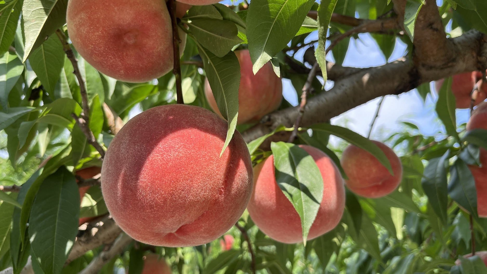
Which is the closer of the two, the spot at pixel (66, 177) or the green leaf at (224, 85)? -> the green leaf at (224, 85)
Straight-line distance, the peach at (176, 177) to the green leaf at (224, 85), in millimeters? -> 63 millimeters
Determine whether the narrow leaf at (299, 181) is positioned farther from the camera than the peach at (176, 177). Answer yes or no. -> yes
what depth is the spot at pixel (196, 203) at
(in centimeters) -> 29 centimeters
